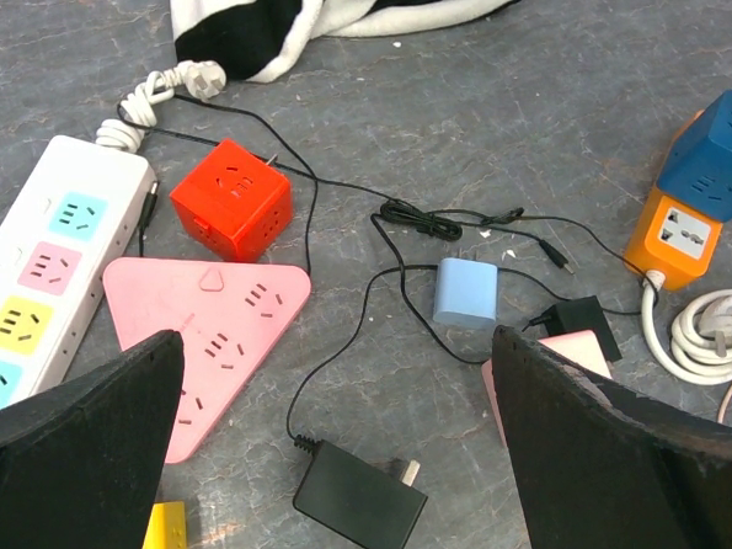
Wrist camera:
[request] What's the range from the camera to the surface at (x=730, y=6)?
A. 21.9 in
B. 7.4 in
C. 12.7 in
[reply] A.
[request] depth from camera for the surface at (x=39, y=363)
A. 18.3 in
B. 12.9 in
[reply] B.
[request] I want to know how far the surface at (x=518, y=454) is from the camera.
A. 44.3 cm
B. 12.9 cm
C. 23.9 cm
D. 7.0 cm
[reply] B.
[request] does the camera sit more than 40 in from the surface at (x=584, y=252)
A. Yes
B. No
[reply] B.
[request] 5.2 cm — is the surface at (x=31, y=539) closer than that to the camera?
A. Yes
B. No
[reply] B.
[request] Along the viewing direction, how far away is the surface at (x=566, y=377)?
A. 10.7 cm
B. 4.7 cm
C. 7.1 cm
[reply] A.
